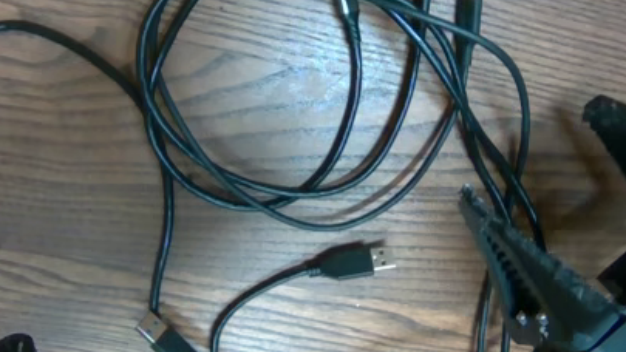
Q: Looking at this photo, what's the depth of pixel (150, 138)?
[a] 4.9 inches
[b] 9.8 inches
[c] 2.5 inches
[d] 19.3 inches
A: [b] 9.8 inches
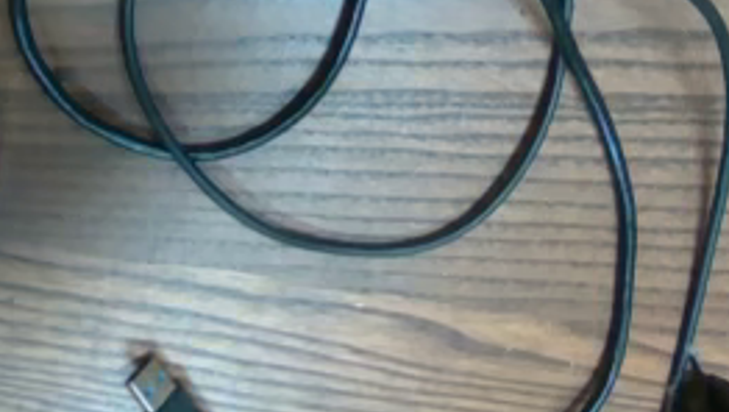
Q: Looking at this photo, what's the depth of pixel (15, 285)?
[a] 2.8 inches
[b] 5.4 inches
[c] 20.7 inches
[d] 10.6 inches
A: [d] 10.6 inches
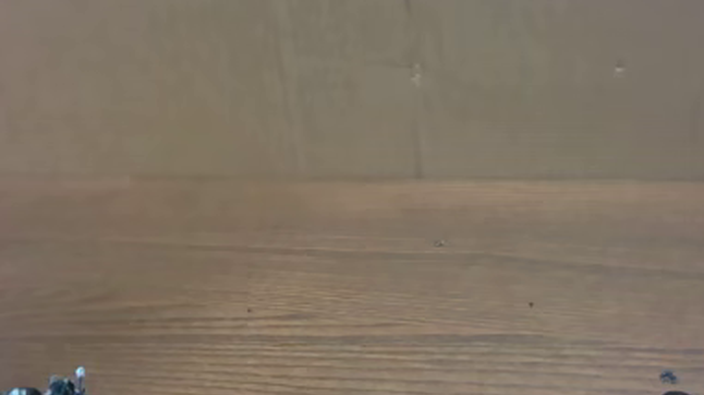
Q: Looking at this photo, what's the depth of pixel (189, 303)?
[a] 37.2 inches
[b] 72.6 inches
[c] 19.0 inches
[d] 142.0 inches
A: [c] 19.0 inches
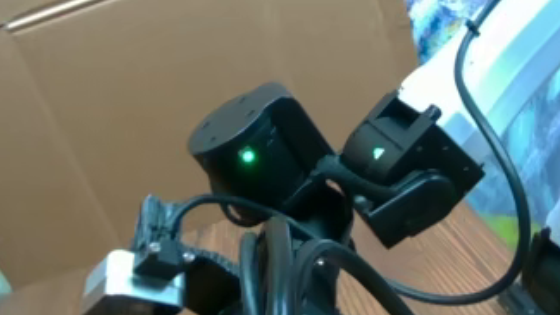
Q: Looking at this photo, what's the depth of pixel (300, 116)?
[a] 7.9 inches
[b] 12.8 inches
[c] 3.0 inches
[d] 4.8 inches
A: [b] 12.8 inches
